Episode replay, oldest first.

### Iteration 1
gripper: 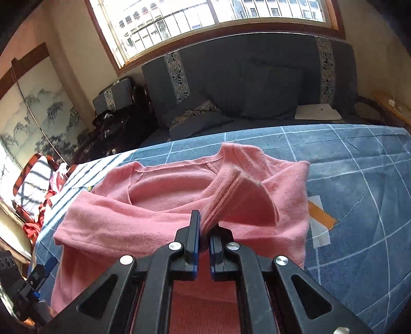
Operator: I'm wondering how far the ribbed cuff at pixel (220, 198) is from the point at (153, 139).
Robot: roughly 1038 millimeters
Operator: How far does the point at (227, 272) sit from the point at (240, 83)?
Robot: roughly 1026 millimeters
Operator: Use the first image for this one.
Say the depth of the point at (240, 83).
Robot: roughly 853 millimeters

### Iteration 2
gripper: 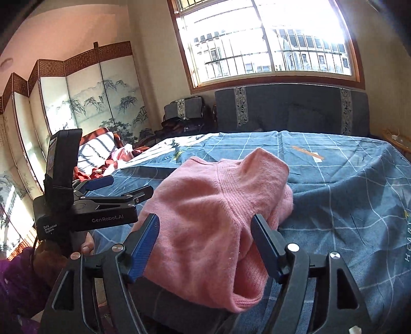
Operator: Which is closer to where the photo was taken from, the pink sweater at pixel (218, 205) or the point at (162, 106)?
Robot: the pink sweater at pixel (218, 205)
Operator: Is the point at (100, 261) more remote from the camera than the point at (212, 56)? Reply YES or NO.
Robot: NO
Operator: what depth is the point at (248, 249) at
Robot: roughly 139 millimeters
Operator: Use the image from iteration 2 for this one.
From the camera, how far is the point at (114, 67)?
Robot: roughly 1512 millimeters
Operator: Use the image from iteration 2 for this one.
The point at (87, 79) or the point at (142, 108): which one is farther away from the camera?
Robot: the point at (142, 108)
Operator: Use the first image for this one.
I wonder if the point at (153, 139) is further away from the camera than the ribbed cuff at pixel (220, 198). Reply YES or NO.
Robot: YES
